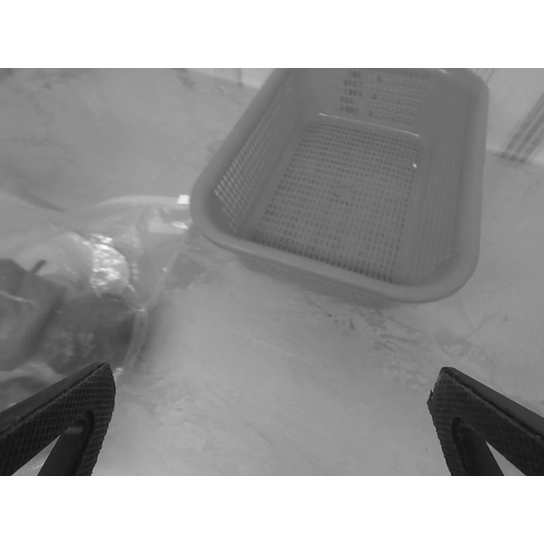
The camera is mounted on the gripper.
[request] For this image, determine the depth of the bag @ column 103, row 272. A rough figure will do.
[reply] The bag @ column 103, row 272 is at a depth of 323 millimetres.
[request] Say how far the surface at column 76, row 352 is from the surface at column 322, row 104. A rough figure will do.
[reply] Measured point to point, the surface at column 76, row 352 and the surface at column 322, row 104 are 474 millimetres apart.
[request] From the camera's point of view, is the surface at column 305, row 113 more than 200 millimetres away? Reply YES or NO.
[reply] YES.
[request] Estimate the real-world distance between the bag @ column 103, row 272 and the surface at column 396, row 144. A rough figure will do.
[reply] The 3D distance between the bag @ column 103, row 272 and the surface at column 396, row 144 comes to 432 millimetres.
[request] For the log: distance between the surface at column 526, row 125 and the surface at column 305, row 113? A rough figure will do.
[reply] A straight line from the surface at column 526, row 125 to the surface at column 305, row 113 would be 311 millimetres long.
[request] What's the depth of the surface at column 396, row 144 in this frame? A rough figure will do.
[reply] The surface at column 396, row 144 has a depth from the camera of 494 millimetres.
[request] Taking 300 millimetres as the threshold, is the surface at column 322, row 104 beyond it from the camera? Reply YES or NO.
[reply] YES.
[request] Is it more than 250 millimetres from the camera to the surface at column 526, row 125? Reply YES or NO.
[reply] YES.
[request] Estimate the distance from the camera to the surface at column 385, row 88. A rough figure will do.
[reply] The surface at column 385, row 88 has a depth from the camera of 481 millimetres.
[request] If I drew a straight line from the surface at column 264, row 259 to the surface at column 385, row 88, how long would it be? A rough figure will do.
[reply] Going straight from the surface at column 264, row 259 to the surface at column 385, row 88 covers 360 millimetres.
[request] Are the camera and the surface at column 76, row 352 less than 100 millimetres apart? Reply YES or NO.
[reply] NO.
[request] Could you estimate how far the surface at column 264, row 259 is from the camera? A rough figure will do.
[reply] The photo places the surface at column 264, row 259 at a depth of 292 millimetres.
